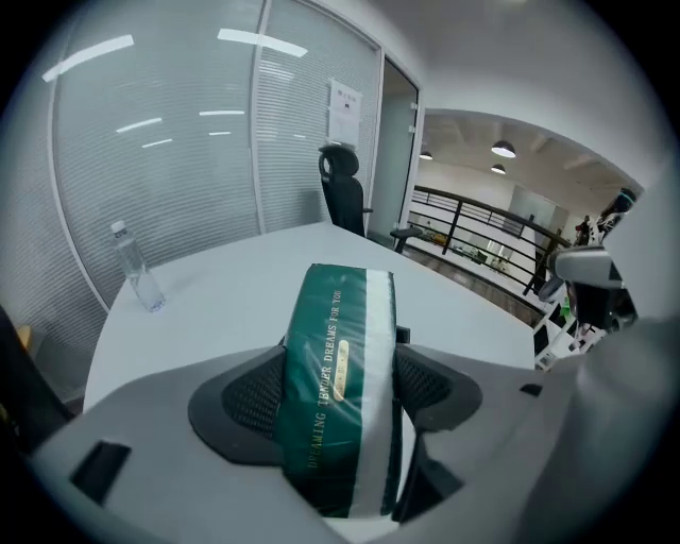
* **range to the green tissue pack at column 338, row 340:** 0.089 m
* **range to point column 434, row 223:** 2.383 m
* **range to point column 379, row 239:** 2.361 m
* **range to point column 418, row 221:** 2.579 m
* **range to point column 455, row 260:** 2.059 m
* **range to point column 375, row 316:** 0.097 m
